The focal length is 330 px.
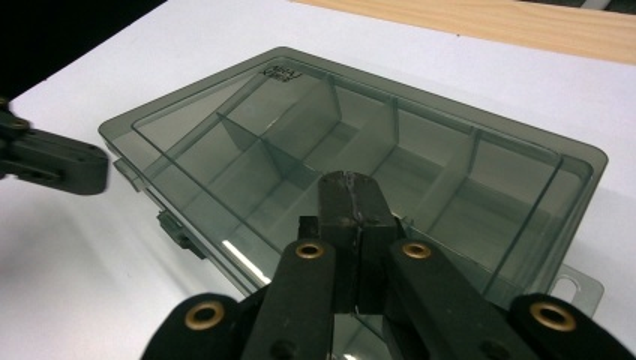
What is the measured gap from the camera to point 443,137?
182 mm

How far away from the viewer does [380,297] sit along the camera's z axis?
0.08 meters

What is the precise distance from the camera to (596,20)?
0.27 m

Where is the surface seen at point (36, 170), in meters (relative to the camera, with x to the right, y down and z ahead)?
(-0.141, -0.005, 0.162)

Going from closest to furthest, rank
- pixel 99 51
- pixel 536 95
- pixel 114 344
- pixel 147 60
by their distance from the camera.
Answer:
pixel 114 344
pixel 536 95
pixel 147 60
pixel 99 51

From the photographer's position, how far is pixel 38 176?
165 millimetres

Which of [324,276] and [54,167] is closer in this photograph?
[324,276]

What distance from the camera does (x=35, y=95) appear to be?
37.9 centimetres

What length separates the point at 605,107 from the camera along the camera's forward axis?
0.642 ft

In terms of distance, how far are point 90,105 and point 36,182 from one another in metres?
0.21

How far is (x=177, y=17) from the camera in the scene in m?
0.42

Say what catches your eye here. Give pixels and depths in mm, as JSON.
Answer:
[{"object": "lid", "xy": [300, 128], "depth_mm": 212}]

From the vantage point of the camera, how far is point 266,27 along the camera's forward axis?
350 millimetres

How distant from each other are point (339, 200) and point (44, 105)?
1.376ft

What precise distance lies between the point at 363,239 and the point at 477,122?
0.11 meters

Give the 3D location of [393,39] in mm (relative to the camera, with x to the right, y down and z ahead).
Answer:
(67, -123, 285)

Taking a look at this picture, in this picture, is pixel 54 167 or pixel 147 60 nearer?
pixel 54 167

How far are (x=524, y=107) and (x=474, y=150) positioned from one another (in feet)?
0.24
